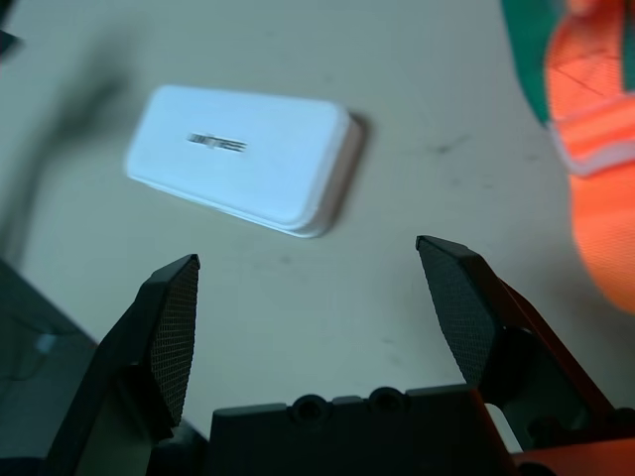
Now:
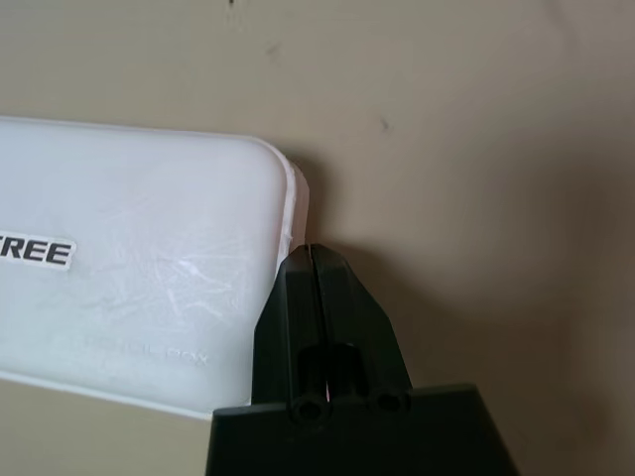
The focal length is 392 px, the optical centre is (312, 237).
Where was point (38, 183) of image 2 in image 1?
[188, 114]
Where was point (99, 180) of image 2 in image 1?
[215, 111]
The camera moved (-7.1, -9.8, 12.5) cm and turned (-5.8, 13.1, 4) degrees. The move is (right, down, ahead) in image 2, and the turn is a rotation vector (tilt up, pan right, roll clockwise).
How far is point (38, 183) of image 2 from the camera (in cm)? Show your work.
In image 1: (188, 114)
Lens distortion: small
Corrected for the turn = (188, 114) rotated by (5.8, -13.1, -4) degrees = (60, 66)
Disparity in y = 66 − 183 = -117 px
Pixels from centre = 66 − 237 = -171 px
Depth = (focal length × move down − pixels from centre × move ahead) ÷ disparity = (392 × (-9.8) − (-171) × 12.5) ÷ (-117) = (-3841.6 − (-2137.5)) ÷ (-117) = -1704.1 ÷ (-117) = 14.6 cm
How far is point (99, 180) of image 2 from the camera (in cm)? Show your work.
In image 1: (215, 111)
Lens distortion: small
Corrected for the turn = (215, 111) rotated by (5.8, -13.1, -4) degrees = (94, 63)
Disparity in y = 63 − 180 = -117 px
Pixels from centre = 63 − 237 = -174 px
Depth = (focal length × move down − pixels from centre × move ahead) ÷ disparity = (392 × (-9.8) − (-174) × 12.5) ÷ (-117) = (-3841.6 − (-2175)) ÷ (-117) = -1666.6 ÷ (-117) = 14.2 cm
